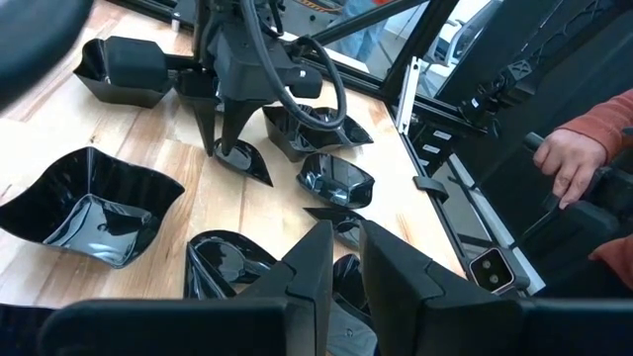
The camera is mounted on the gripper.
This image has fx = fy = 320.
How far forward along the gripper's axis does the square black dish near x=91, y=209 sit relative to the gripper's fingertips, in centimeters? 13.3 centimeters.
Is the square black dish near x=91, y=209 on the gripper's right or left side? Left.
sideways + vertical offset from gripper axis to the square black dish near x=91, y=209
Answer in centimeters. Left: 19.2 centimeters, then down: 5.2 centimeters.
